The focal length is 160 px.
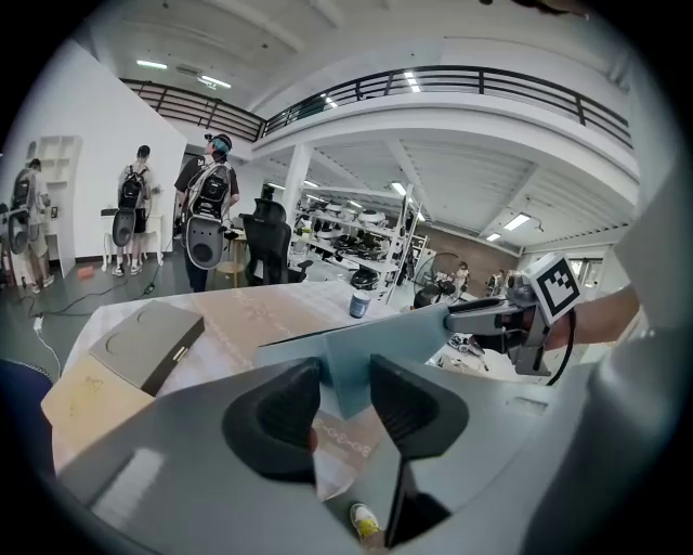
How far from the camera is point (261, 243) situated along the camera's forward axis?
123.5cm

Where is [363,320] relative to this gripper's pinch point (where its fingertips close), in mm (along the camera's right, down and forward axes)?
(64, 131, 546)

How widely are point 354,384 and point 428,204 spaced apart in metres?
5.445

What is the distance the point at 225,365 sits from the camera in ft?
0.928

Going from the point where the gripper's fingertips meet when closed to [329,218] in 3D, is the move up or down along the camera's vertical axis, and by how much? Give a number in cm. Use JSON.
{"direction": "up", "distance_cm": 86.6}

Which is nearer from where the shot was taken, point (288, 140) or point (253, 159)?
point (288, 140)

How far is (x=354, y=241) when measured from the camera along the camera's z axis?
2364 mm

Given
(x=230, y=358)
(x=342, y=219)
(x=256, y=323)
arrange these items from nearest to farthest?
1. (x=230, y=358)
2. (x=256, y=323)
3. (x=342, y=219)

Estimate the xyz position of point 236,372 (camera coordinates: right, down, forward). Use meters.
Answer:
(-0.233, 0.207, 0.280)

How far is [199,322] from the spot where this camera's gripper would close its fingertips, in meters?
0.431

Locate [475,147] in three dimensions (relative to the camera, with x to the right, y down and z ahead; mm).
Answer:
(1709, -1681, 1467)

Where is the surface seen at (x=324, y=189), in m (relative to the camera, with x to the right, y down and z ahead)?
(-0.320, -1.289, 2.253)

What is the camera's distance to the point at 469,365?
77.05 inches

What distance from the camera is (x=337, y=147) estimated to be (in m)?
2.797

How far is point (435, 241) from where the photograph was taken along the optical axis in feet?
18.815

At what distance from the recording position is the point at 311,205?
8.080 feet

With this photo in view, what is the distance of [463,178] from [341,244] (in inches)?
103.36

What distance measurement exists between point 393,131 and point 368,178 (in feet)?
9.177

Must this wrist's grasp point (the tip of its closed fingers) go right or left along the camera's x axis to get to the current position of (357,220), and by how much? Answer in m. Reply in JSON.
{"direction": "right", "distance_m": 0.145}

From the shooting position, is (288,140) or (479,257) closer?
(288,140)

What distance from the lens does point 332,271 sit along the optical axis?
105.11 inches

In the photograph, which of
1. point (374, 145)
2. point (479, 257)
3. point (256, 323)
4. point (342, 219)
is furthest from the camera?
point (479, 257)

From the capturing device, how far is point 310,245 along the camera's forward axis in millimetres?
3307

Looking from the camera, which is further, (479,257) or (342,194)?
(479,257)

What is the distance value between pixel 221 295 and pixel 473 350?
11.374 feet

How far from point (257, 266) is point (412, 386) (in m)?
1.509

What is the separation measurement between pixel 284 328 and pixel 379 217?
1874mm
